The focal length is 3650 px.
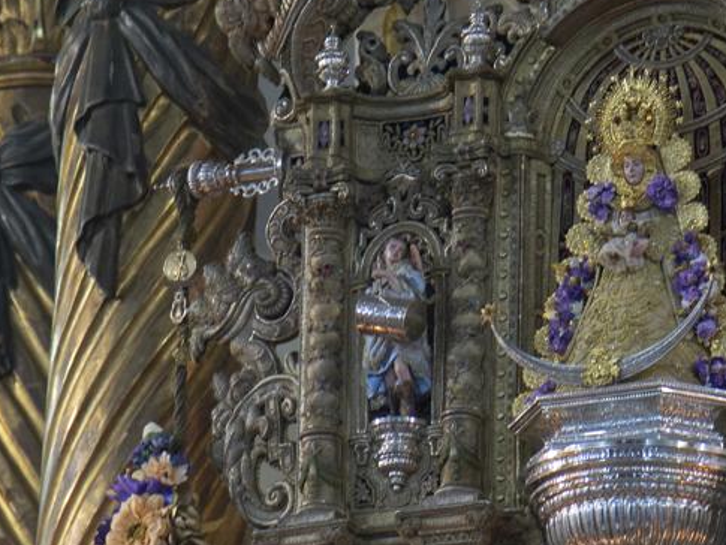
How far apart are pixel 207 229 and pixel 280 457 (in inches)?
37.0

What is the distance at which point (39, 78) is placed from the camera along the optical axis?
7.50m

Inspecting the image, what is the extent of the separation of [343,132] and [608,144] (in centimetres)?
48

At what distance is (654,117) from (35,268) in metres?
1.76

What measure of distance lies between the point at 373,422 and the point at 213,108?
1082mm

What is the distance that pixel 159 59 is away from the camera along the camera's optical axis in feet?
22.5

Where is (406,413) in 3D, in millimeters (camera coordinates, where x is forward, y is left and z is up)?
(5950, -71, -231)

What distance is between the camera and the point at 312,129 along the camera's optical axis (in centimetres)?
615

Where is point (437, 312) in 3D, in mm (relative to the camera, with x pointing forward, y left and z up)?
(6020, -124, -65)

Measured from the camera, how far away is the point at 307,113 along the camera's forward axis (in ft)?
20.2

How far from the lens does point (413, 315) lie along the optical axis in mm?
5978

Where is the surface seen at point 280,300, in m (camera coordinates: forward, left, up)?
(6.21, 0.14, -0.05)

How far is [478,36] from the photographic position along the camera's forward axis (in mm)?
6028

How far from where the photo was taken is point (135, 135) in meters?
6.82

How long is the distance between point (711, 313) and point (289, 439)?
795mm

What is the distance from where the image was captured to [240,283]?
20.5 feet

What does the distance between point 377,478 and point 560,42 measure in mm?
778

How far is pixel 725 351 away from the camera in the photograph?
5701mm
